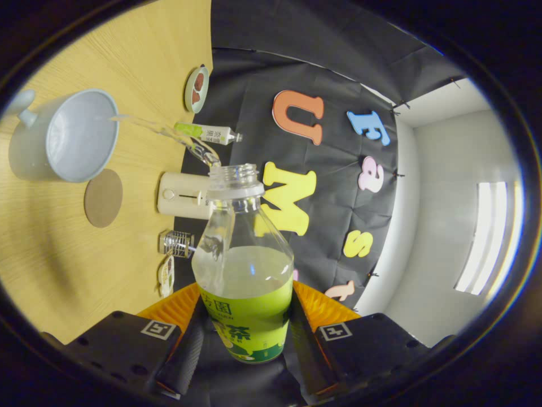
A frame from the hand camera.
> Estimate the distance from the camera to the spot at (377, 142).
101.4 centimetres
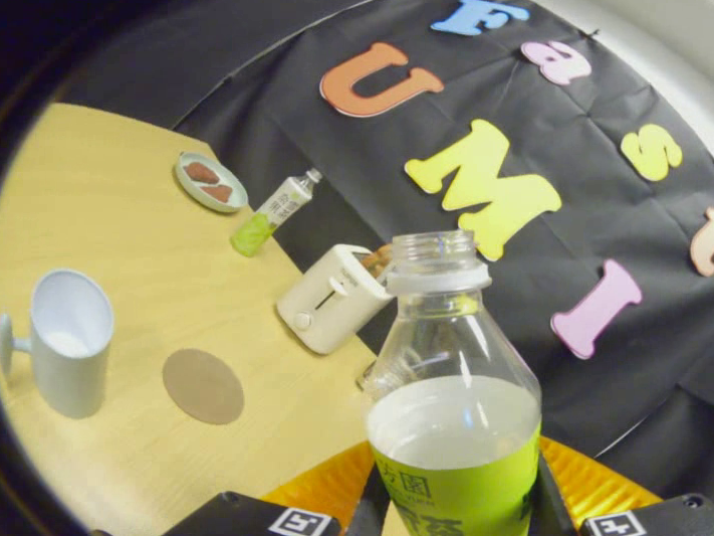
> Estimate the distance from the camera to the bottle near (454, 411).
8.6 centimetres
